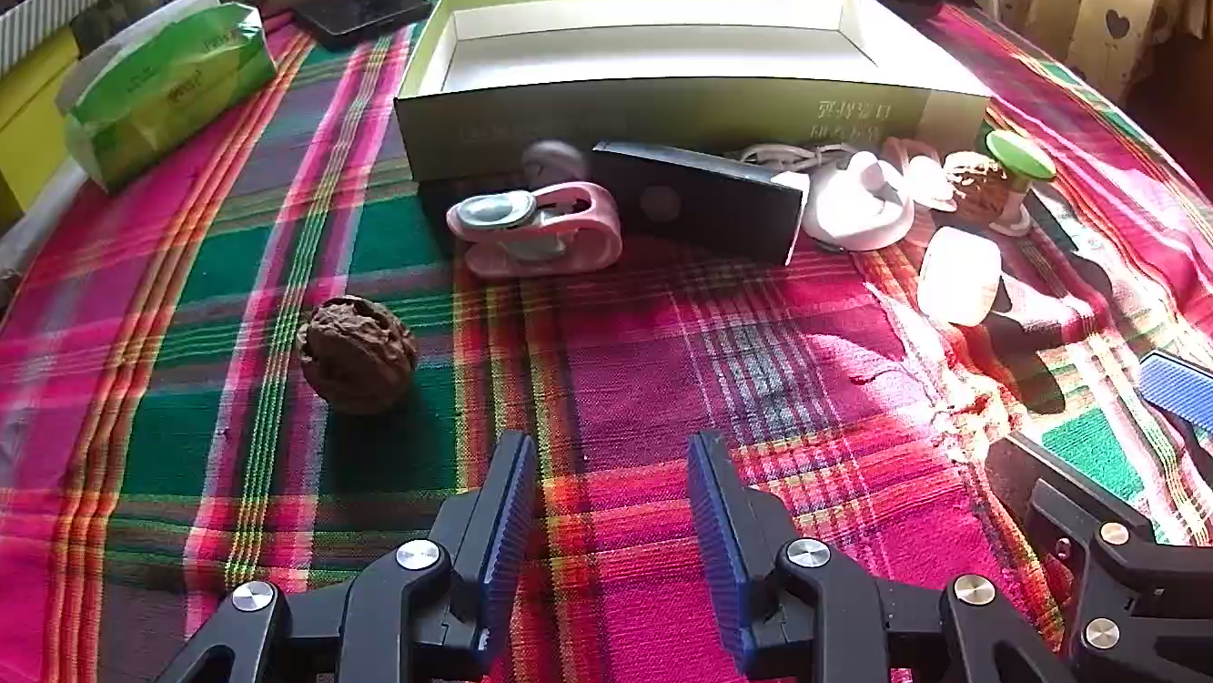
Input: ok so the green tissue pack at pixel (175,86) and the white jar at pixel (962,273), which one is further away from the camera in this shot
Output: My answer is the green tissue pack.
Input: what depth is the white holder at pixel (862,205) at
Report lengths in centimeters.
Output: It's about 16.3 centimeters away.
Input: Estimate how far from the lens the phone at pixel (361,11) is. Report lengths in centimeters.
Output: Depth: 33.1 centimeters.
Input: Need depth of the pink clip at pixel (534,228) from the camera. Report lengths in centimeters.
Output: Around 15.3 centimeters.
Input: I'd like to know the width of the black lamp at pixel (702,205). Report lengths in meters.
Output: Maybe 0.028 meters.
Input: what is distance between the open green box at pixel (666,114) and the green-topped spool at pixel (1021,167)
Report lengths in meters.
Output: Just about 0.138 meters.
